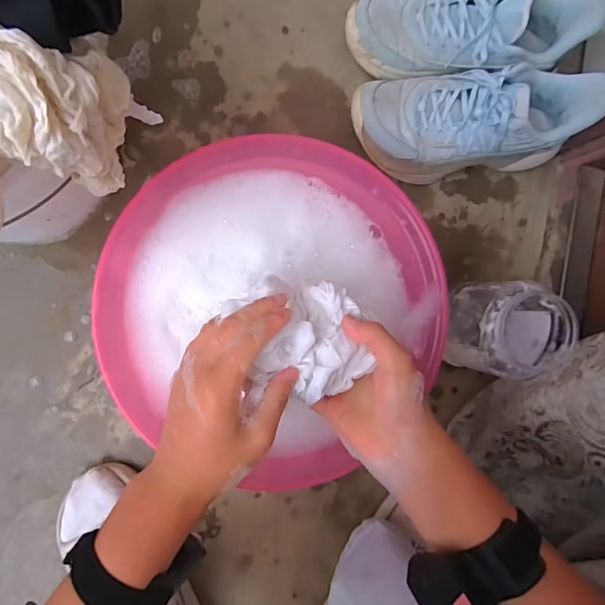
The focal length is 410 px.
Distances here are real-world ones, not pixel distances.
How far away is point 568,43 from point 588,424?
411 millimetres

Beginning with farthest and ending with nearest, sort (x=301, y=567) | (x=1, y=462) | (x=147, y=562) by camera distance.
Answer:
(x=301, y=567) > (x=1, y=462) > (x=147, y=562)

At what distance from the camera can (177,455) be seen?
28.4 centimetres

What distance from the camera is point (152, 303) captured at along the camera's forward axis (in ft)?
1.324

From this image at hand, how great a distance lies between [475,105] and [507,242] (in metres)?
0.190

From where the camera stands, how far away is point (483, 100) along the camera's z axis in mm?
474

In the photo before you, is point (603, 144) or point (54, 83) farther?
point (603, 144)

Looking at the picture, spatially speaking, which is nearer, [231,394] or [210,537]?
[231,394]

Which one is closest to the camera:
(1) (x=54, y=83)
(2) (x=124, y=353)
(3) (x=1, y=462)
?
(1) (x=54, y=83)

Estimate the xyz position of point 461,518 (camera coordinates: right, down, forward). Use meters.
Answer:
(0.115, 0.158, 0.307)

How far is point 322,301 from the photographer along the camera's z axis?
0.348 m

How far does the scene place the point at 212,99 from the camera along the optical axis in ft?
1.652

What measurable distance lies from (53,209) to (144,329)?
0.191 meters

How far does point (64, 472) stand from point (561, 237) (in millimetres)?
691

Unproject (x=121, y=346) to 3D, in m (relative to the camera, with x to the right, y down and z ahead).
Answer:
(-0.176, 0.043, 0.388)

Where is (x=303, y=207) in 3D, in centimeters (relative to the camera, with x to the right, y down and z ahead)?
(0.0, -10.3, 44.5)

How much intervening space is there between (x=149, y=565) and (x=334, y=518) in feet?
1.084

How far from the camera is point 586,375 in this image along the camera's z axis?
387mm

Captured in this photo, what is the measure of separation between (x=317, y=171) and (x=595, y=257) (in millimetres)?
383

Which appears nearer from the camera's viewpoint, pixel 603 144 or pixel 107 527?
pixel 107 527

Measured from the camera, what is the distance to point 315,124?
0.530 meters

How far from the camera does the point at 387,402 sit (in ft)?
1.088

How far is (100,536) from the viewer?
273 millimetres
